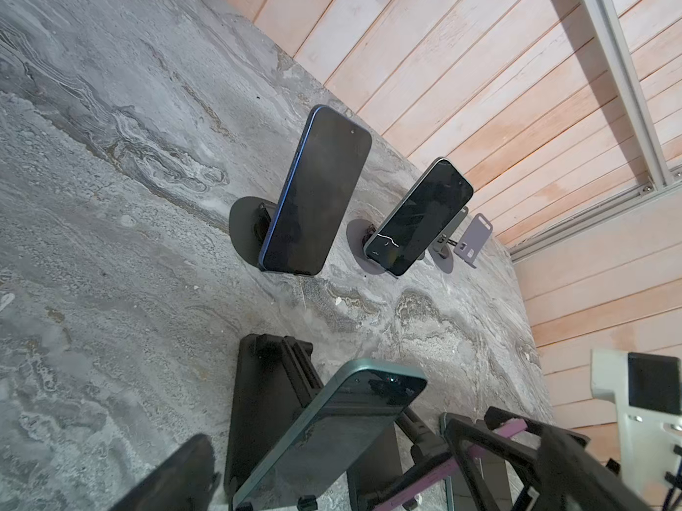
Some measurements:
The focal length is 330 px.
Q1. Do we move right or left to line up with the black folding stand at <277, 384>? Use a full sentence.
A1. Relative to the end effector, the black folding stand at <277, 384> falls on the left.

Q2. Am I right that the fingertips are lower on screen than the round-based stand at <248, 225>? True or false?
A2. True.

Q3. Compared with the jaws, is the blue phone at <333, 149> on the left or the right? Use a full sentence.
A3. To center on the blue phone at <333, 149>, the arm must translate left.

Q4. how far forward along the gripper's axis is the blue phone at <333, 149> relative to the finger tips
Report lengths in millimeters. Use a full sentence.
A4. Along where the gripper points, the separation between its tips and the blue phone at <333, 149> is 234 millimeters.

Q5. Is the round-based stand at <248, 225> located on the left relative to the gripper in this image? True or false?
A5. true

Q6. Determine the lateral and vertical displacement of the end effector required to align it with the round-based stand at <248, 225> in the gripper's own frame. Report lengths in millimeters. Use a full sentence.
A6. The gripper should go 131 millimeters to the left and 37 millimeters down.

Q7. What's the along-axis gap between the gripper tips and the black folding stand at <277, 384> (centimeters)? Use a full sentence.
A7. For the fingertips to be even with the black folding stand at <277, 384>, the arm must advance 15.0 centimeters.

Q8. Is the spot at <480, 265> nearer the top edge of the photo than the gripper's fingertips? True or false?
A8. True.

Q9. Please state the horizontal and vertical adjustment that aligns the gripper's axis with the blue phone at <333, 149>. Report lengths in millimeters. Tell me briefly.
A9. Move 37 millimeters to the left and 37 millimeters up.

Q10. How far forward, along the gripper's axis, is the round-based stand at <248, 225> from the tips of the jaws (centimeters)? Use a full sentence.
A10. The approach depth from the fingertips to the round-based stand at <248, 225> is about 25.4 centimeters.

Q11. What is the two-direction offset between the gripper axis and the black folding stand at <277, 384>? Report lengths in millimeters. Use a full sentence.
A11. The gripper should go 86 millimeters to the left and 137 millimeters down.

